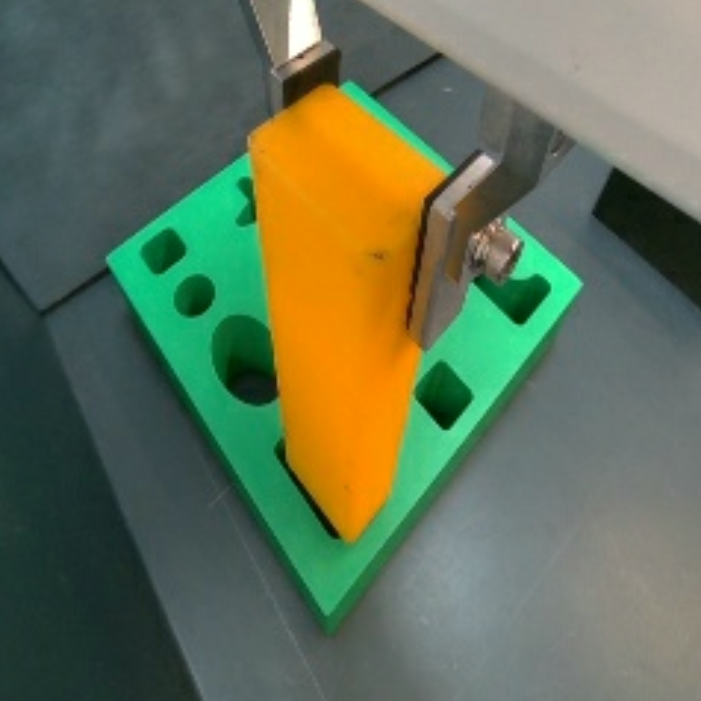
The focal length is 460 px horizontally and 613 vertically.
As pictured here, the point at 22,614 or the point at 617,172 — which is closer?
the point at 22,614

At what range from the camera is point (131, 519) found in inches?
11.19

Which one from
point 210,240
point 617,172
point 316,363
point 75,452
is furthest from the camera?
point 617,172

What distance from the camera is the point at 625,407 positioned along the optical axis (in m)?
0.328

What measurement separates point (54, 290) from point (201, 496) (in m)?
0.178

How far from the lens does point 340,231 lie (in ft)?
0.368

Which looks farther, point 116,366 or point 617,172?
point 617,172

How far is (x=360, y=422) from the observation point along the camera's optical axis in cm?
15.7

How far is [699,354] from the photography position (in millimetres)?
349

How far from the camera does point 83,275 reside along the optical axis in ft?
1.164

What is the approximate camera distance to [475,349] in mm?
285

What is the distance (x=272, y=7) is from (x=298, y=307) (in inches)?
2.54

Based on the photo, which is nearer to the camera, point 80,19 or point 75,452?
point 75,452

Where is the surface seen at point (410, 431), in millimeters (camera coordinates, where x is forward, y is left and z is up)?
(261, -34, -34)

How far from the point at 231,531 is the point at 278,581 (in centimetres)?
3.8

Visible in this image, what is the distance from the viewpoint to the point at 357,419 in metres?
0.156

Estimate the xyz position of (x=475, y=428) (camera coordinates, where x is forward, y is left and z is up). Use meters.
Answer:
(0.274, -0.073, -0.034)

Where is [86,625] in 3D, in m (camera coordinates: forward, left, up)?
(0.204, 0.120, -0.094)

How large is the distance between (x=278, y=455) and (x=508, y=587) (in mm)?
148

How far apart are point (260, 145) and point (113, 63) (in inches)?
11.81

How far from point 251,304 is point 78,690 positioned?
175 millimetres

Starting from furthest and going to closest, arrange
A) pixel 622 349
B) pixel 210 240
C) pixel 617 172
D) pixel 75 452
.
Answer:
pixel 617 172
pixel 622 349
pixel 210 240
pixel 75 452

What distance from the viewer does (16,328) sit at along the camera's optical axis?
30.1cm
